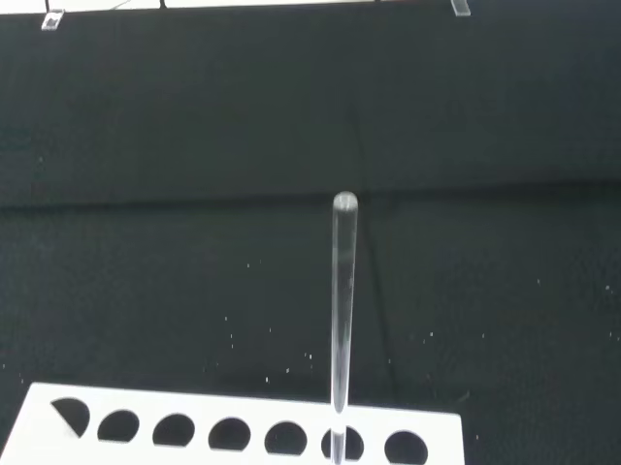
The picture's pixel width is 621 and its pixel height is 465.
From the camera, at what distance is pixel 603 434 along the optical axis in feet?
1.282

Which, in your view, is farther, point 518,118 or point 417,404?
point 518,118

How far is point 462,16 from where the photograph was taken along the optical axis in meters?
0.722

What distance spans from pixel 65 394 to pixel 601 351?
14.02 inches

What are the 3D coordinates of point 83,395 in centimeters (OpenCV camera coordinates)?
(-12.0, 8.6, 31.4)

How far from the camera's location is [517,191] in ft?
1.750

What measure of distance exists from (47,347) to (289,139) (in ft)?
0.933

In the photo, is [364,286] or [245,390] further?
[364,286]

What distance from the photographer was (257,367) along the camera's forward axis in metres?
0.422

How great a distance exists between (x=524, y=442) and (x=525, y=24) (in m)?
0.516

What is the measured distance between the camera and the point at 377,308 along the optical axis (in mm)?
453

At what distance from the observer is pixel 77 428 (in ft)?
1.024

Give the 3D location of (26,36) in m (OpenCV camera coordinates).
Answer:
(-0.333, -0.230, 0.696)

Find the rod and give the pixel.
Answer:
(343, 320)

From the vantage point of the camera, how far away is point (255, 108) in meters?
0.609

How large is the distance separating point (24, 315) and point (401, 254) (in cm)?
29.5

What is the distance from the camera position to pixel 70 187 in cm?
53.7

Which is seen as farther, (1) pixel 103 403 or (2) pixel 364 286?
(2) pixel 364 286
